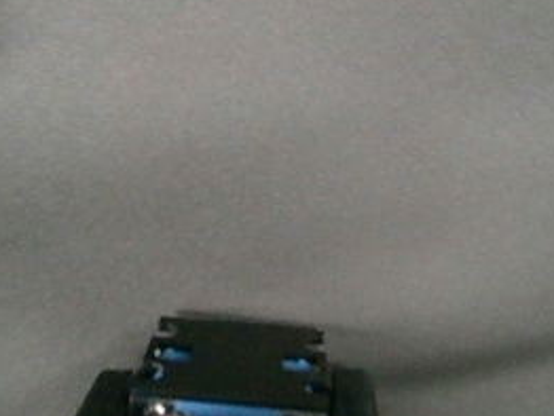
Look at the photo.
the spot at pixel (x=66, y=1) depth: 146 mm
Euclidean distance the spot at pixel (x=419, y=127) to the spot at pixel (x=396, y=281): 31 mm
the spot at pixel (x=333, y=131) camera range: 152 mm
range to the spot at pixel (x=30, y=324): 167 mm
